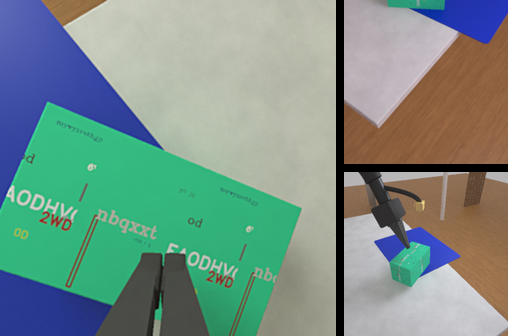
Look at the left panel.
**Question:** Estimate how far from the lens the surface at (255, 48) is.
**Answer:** It's roughly 26.2 cm from the lens.

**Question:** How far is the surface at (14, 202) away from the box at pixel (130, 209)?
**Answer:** Estimated: 5.6 cm.

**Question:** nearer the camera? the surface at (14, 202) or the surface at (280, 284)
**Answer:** Going with the surface at (14, 202).

